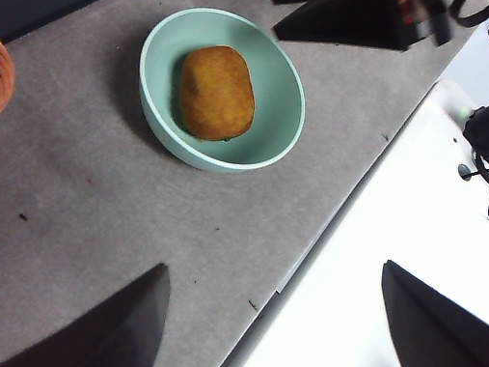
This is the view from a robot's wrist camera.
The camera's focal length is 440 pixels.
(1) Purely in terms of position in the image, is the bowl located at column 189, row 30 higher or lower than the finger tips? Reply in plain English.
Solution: The bowl located at column 189, row 30 is higher in the image.
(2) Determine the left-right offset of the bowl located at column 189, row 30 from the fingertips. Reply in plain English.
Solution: The side offset from the fingertips to the bowl works out to 6.5 centimeters to the left.
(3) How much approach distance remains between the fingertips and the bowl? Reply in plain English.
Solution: The forward offset of the bowl from the gripper's fingertips along the tool axis is 22.7 centimeters.
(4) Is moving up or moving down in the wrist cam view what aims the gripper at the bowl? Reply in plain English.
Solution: In the camera picture, the jaws need to travel toward the bowl by going up.
